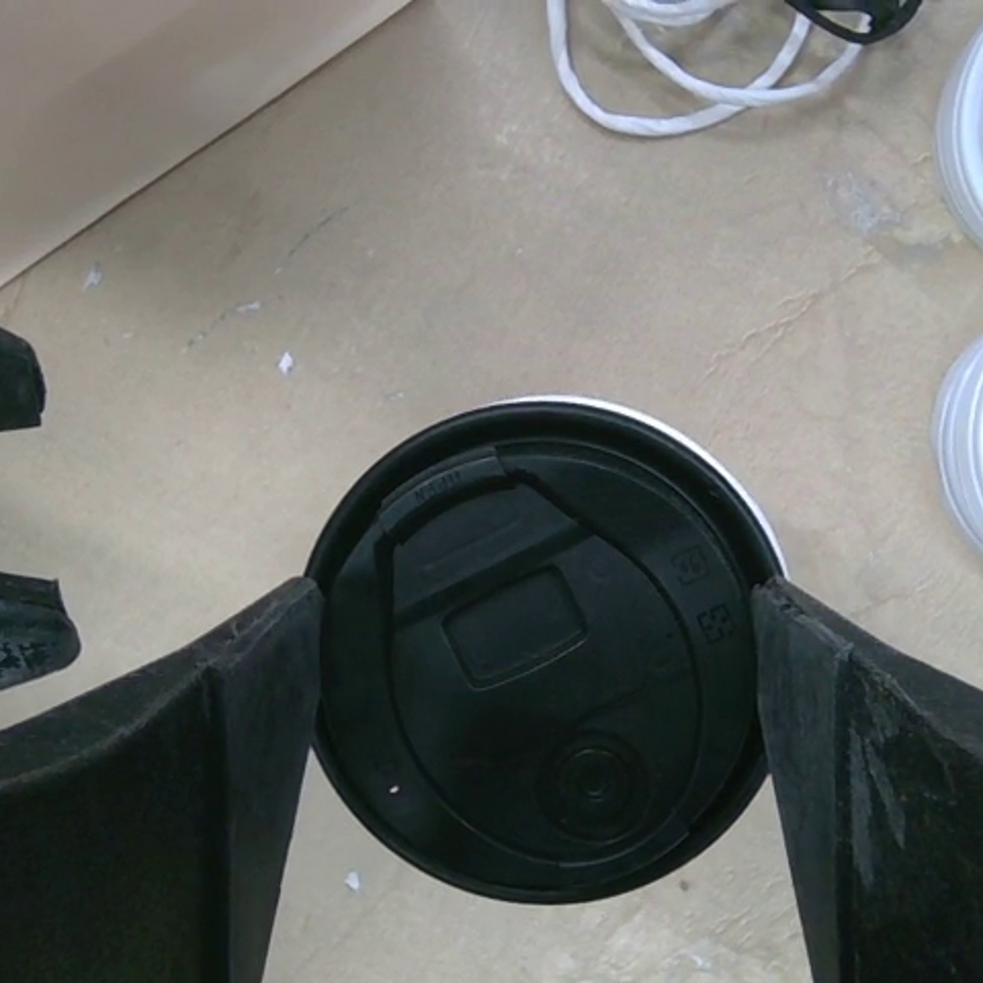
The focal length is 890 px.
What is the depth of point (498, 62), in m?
0.277
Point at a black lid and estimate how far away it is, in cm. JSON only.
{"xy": [545, 553], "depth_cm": 14.5}
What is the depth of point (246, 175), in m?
0.284
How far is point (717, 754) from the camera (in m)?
0.144
